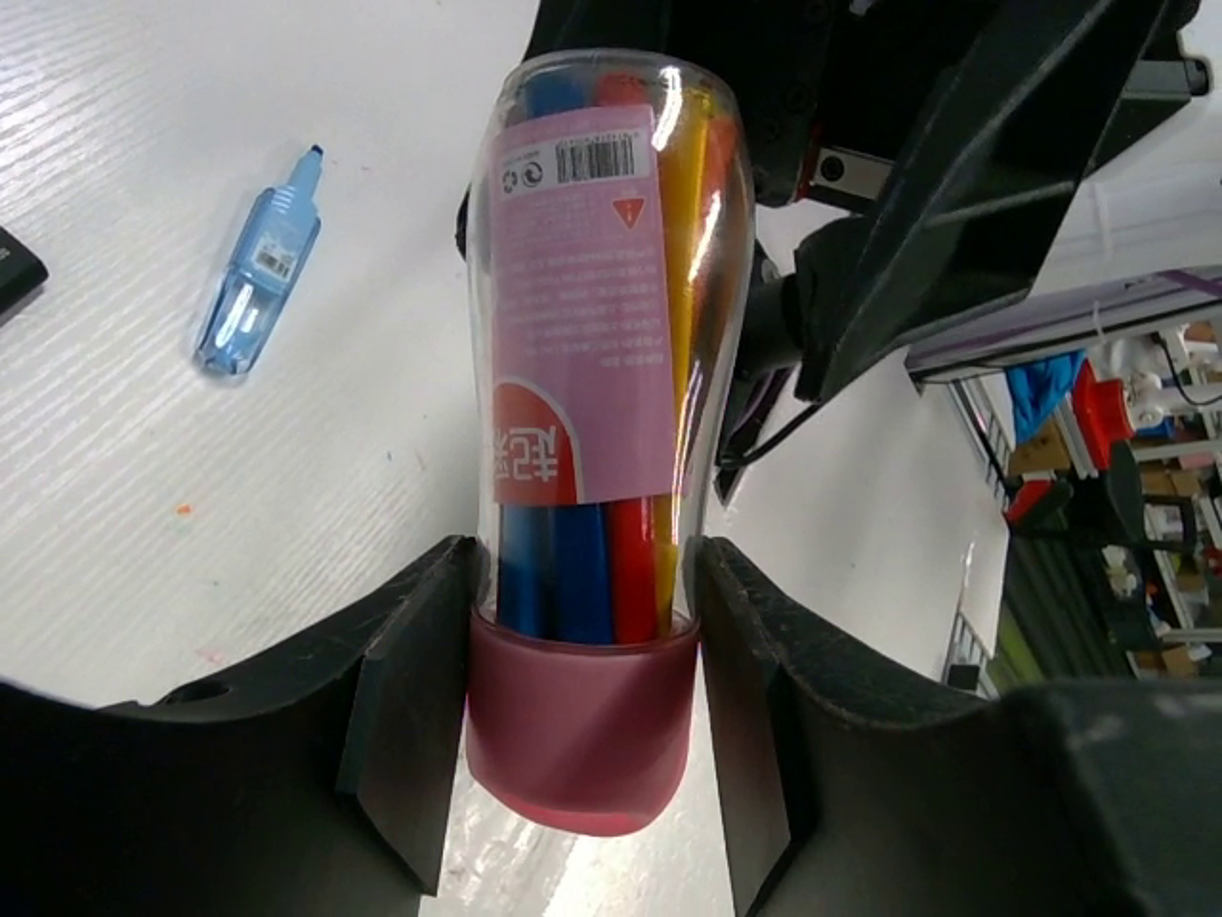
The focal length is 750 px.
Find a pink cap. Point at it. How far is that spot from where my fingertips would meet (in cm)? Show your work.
Where the fingertips would meet: at (586, 550), depth ≈ 14.9 cm
Pink cap: at (579, 730), depth ≈ 11.8 cm
Forward = object depth - fingertip depth = 11.8 - 14.9 = -3.1 cm
Right of the fingertips ≈ 0.0 cm
Down from the fingertips ≈ 2.5 cm
Straight-line distance = sqrt(forward^2 + right^2 + down^2) = sqrt((-3.1)^2 + 0.0^2 + 2.5^2) = 4.0 cm
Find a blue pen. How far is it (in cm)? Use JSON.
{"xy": [281, 228], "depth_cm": 31.0}
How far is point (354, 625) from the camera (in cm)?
9.7
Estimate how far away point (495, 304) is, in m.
0.119
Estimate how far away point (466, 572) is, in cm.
13.1
